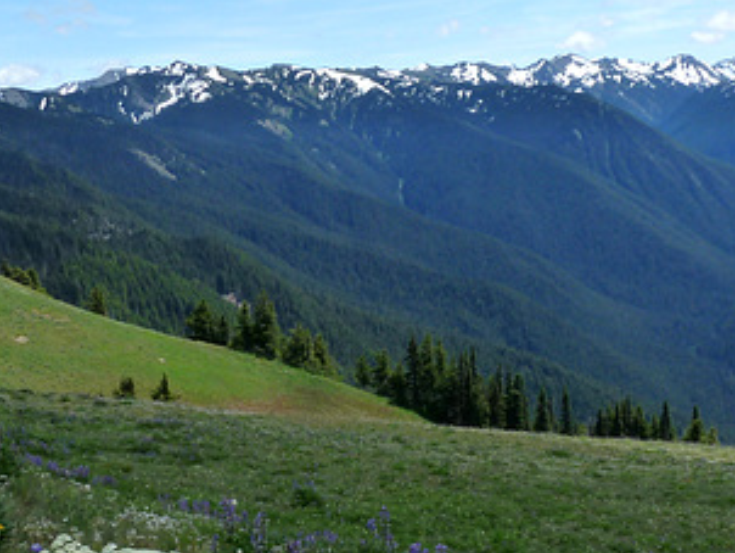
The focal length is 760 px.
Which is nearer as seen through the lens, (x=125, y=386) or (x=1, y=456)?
(x=1, y=456)

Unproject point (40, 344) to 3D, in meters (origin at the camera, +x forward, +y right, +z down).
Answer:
(69.77, -31.23, 6.74)

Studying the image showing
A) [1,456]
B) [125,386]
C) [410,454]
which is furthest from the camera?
[125,386]

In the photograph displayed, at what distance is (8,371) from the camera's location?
61.1 metres

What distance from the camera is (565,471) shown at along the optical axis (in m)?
28.9

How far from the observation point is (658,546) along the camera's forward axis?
1811 cm

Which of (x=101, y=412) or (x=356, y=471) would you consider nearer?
(x=356, y=471)

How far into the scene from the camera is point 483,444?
37.2 metres

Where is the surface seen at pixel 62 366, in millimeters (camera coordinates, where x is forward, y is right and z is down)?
(66798, -27933, 8449)

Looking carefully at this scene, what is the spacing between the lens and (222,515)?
433 inches

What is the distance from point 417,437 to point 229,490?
22.5 m

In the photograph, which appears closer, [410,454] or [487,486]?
[487,486]

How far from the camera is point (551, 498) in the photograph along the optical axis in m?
22.5

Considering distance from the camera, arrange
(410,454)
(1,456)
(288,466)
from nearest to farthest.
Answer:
1. (1,456)
2. (288,466)
3. (410,454)

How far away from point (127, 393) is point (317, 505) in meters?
48.2

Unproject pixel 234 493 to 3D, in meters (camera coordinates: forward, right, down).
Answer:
(16.82, -3.07, 5.04)

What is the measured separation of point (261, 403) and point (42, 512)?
66.4m

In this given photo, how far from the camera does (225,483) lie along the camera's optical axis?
57.8ft

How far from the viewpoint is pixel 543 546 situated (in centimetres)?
1680

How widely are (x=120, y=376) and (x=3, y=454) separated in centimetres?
6012

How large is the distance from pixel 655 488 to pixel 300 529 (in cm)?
1661

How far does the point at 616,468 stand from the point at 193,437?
57.1 feet

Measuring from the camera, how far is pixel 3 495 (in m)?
8.13
